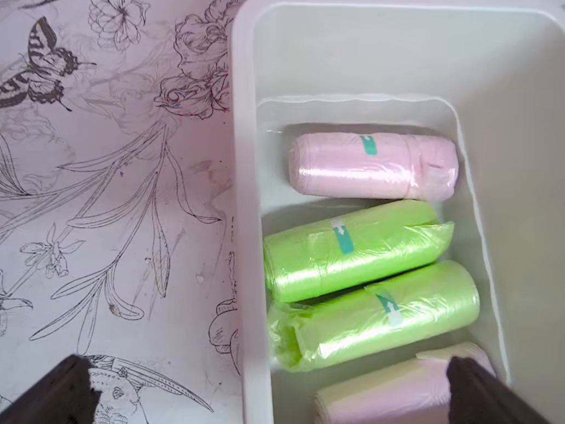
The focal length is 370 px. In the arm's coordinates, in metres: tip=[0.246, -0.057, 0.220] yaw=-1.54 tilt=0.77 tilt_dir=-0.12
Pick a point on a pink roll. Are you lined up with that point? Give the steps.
Pink roll: pixel (373, 166)
Where the gripper would land if lowered vertically: (251, 344)
Offset right in the image ≈ 0.101 m
Offset up in the image ≈ 0.106 m
Image right, in the arm's axes = (cos(yaw), sin(yaw)) = (cos(-1.54), sin(-1.54)) = (0.031, -1.000)
Image up, in the arm's axes = (-sin(yaw), cos(yaw)) = (1.000, 0.031)
Move = offset right × image right + offset up × image up = 0.101 × (0.031, -1.000) + 0.106 × (1.000, 0.031) = (0.109, -0.098) m
Target = tip + move = (0.246, -0.057) + (0.109, -0.098) = (0.355, -0.155) m
Distance to move = √(0.109² + (-0.098)²) = 0.147 m
Lined up (within 0.02 m)? 0.147 ≥ 0.02, so no
